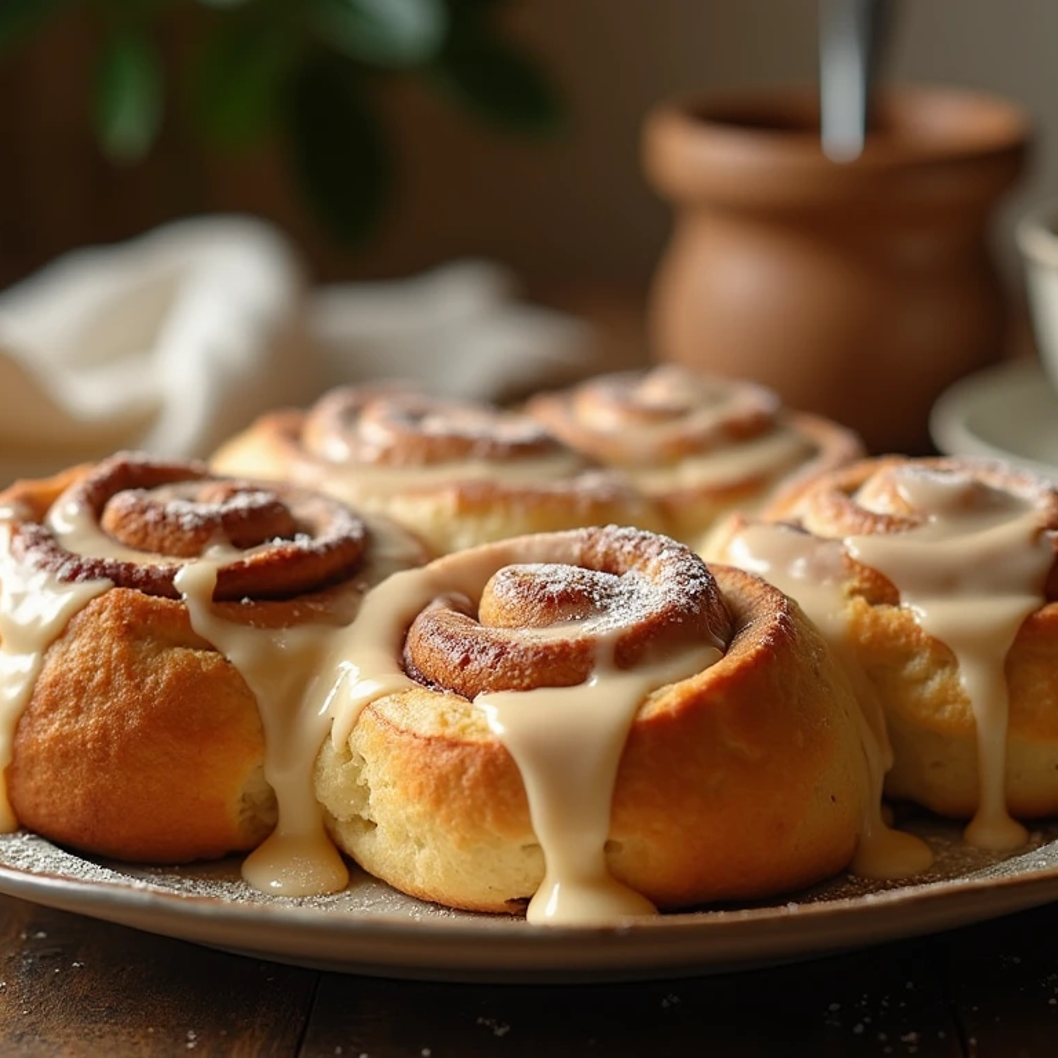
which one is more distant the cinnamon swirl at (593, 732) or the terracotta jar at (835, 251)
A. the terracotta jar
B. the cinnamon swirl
A
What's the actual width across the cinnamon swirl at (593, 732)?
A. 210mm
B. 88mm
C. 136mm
B
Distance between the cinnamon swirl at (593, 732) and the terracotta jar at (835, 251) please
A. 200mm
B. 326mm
B
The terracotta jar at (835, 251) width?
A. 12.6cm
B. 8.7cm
B
